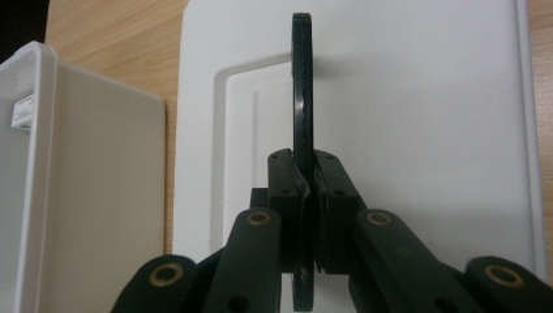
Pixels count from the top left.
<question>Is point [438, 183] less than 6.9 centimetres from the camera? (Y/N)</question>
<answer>N.</answer>
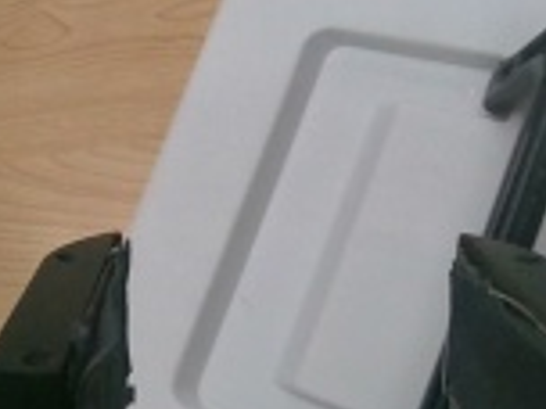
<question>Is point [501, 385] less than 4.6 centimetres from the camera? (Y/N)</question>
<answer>N.</answer>
